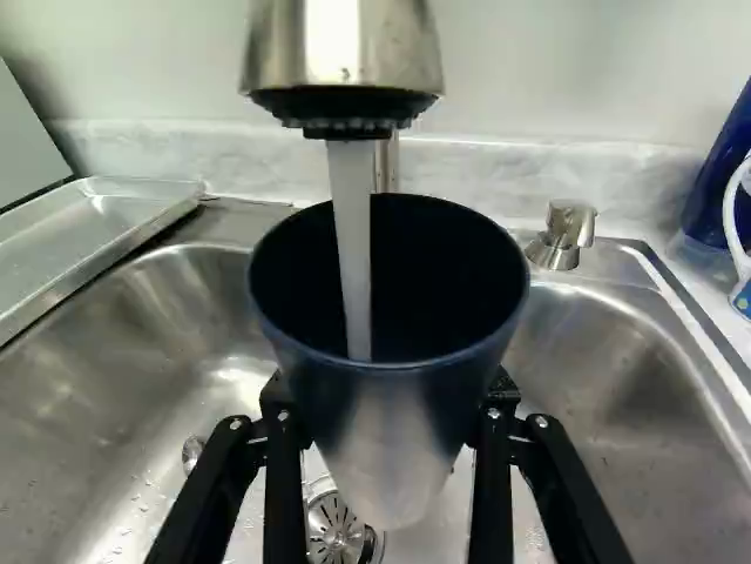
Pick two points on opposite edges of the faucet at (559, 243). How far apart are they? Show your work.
Physical size ≈ 6.9 cm
Endpoints: (547, 268), (582, 202)
Apparent size = √((582 - 547)² + (268 - 202)²) = 75 px
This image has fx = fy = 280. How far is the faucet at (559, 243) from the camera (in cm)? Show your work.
Distance = focal length · physical size / apparent size = 280 · 6.9 / 75 = 25.8 cm
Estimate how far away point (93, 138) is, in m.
0.404
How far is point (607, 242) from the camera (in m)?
0.325
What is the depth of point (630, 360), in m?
0.252
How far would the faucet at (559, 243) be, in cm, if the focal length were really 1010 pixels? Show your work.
Distance = focal length · physical size / apparent size = 1010 · 6.9 / 75 = 92.9 cm
